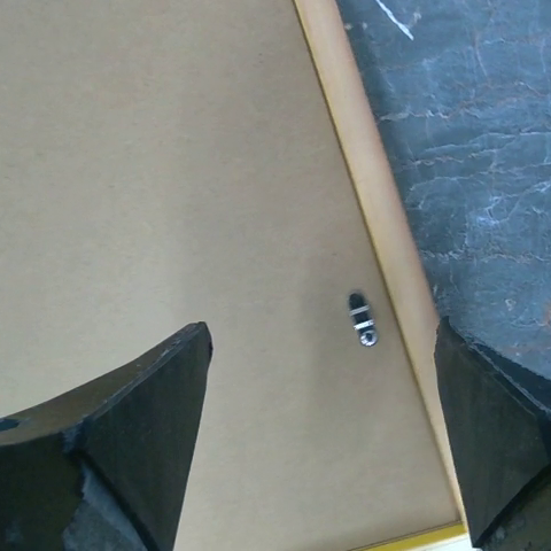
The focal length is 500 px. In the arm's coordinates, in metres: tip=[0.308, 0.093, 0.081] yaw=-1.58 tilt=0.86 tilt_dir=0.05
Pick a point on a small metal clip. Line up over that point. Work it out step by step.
Small metal clip: pixel (361, 316)
Spot straight below the gripper: (333, 309)
Error right in the image: about 0.012 m
Error up in the image: about -0.003 m
Image right, in the arm's axes = (cos(yaw), sin(yaw)) = (cos(-1.58), sin(-1.58)) = (-0.009, -1.000)
Image up, in the arm's axes = (-sin(yaw), cos(yaw)) = (1.000, -0.009)
Move = error right * image right + error up * image up = 0.012 * (-0.009, -1.000) + (-0.003) * (1.000, -0.009) = (-0.003, -0.012) m
Goal = tip + move = (0.308, 0.093) + (-0.003, -0.012) = (0.305, 0.081) m
Length of the move = sqrt((-0.003)^2 + (-0.012)^2) = 0.012 m
Lined up before the move (within 0.02 m)? 0.012 < 0.02, so yes
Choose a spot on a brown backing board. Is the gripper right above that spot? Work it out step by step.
Brown backing board: pixel (98, 192)
Spot straight below the gripper: (333, 309)
Error right in the image: about -0.106 m
Error up in the image: about 0.052 m
Image right, in the arm's axes = (cos(yaw), sin(yaw)) = (cos(-1.58), sin(-1.58)) = (-0.009, -1.000)
Image up, in the arm's axes = (-sin(yaw), cos(yaw)) = (1.000, -0.009)
Move = error right * image right + error up * image up = -0.106 * (-0.009, -1.000) + 0.052 * (1.000, -0.009) = (0.053, 0.106) m
Goal = tip + move = (0.308, 0.093) + (0.053, 0.106) = (0.361, 0.199) m
Length of the move = sqrt(0.053^2 + 0.106^2) = 0.119 m
Lined up (within 0.02 m)? 0.119 >= 0.02, so no
